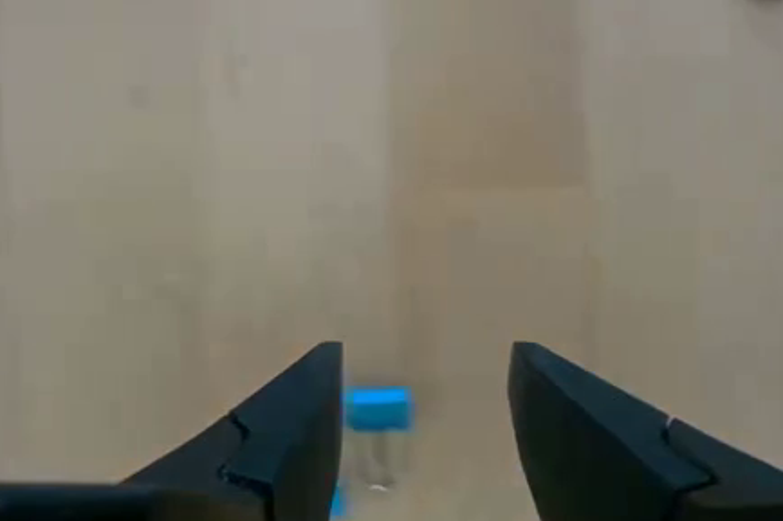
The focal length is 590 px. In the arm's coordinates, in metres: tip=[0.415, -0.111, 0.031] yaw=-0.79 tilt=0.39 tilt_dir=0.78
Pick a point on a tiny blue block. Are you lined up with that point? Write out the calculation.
Tiny blue block: at (377, 410)
Spot straight below the gripper: (399, 350)
Offset right in the image: about -0.006 m
Offset up in the image: about -0.014 m
Image right, in the arm's axes = (cos(yaw), sin(yaw)) = (cos(-0.79), sin(-0.79)) = (0.704, -0.710)
Image up, in the arm's axes = (-sin(yaw), cos(yaw)) = (0.710, 0.704)
Move = offset right * image right + offset up * image up = -0.006 * (0.704, -0.710) + (-0.014) * (0.710, 0.704) = (-0.014, -0.006) m
Target = tip + move = (0.415, -0.111) + (-0.014, -0.006) = (0.401, -0.117) m
Distance to move = sqrt((-0.014)^2 + (-0.006)^2) = 0.015 m
Lined up (within 0.02 m)? 0.015 < 0.02, so yes
